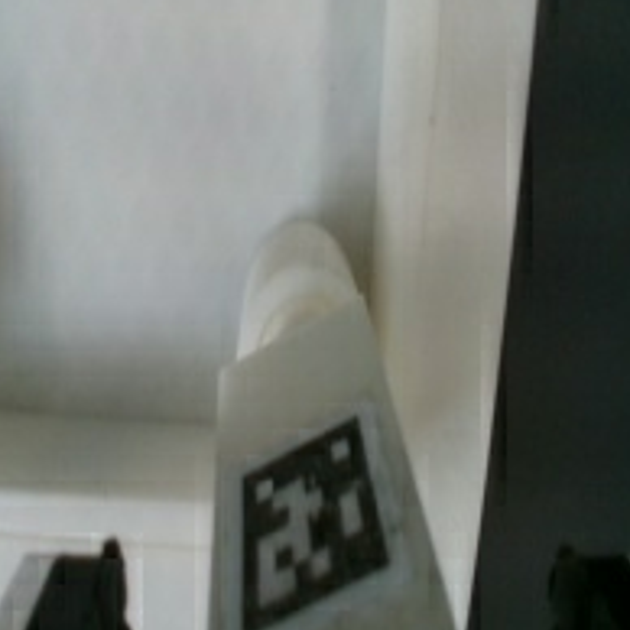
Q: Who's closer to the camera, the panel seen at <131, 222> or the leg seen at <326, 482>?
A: Should be the leg.
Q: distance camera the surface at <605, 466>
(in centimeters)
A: I'd say 16.3 cm.
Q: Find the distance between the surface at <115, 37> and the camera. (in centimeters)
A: It's 12.8 cm away.
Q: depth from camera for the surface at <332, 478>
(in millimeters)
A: The surface at <332, 478> sits about 80 mm away.
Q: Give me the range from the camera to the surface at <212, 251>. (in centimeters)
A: I'd say 14.0 cm.
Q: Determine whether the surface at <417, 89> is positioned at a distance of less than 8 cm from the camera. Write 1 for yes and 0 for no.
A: 0
